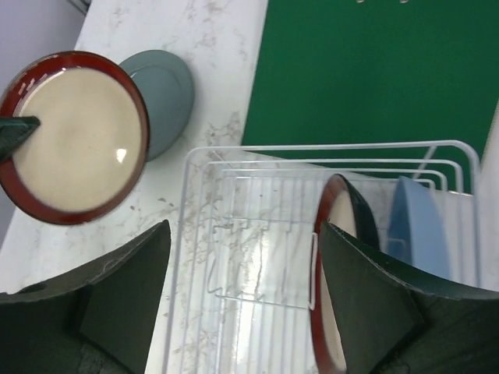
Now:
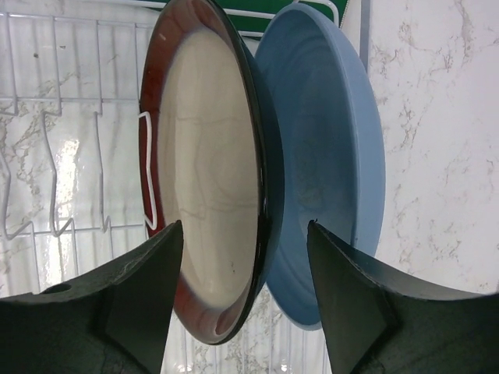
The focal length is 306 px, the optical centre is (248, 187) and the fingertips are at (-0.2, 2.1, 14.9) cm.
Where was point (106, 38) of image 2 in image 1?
[299, 185]
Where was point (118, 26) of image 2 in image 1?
[306, 180]
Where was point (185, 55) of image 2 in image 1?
[335, 207]
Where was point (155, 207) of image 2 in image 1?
[316, 296]
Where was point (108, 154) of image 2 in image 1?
[291, 256]
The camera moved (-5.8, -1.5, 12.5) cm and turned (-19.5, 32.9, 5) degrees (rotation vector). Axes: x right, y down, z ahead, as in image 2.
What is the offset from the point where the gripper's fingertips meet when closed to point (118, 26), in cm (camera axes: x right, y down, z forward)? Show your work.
In image 1: (306, 180)
Lens distortion: small
With the camera's turn undone = (306, 180) rotated by (19.5, -32.9, -5) degrees = (113, 66)
Disparity in y = 66 - 26 = 40 px
Pixels from centre = 66 - 187 = -121 px
Depth = (focal length · move down - pixels from centre · move ahead) / disparity = (306 · (-1.5) - (-121) · 12.5) / 40 = (-459 - (-1512.5)) / 40 = 1053.5 / 40 = 26.3 cm
Right of the camera ≈ -11.3 cm
Down from the camera ≈ -14.1 cm
From the fingertips = (right, down, depth) - fingertips = (-11.3, -14.1, 26.3) - (-0.2, 2.1, 14.9) = (-11.1, -16.2, 11.4) cm
Would the fingertips close on that exact spot? no
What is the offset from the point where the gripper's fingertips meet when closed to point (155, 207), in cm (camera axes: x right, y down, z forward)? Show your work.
In image 1: (316, 296)
Lens distortion: small
With the camera's turn undone = (316, 296) rotated by (19.5, -32.9, -5) degrees = (139, 189)
Disparity in y = 189 - 207 = -18 px
Pixels from centre = 189 - 187 = 2 px
Depth = (focal length · move down - pixels from centre · move ahead) / disparity = (306 · (-1.5) - 2 · 12.5) / (-18) = (-459 - 25) / (-18) = -484 / (-18) = 26.9 cm
Right of the camera = (x - centre x) · depth / focal length = (155 - 248) · 26.9 / 306 = -8.2 cm
Down from the camera = (y - centre y) · depth / focal length = (207 - 187) · 26.9 / 306 = 1.8 cm
From the fingertips = (right, down, depth) - fingertips = (-8.2, 1.8, 26.9) - (-0.2, 2.1, 14.9) = (-8.0, -0.3, 12.0) cm
Would the fingertips close on that exact spot? no
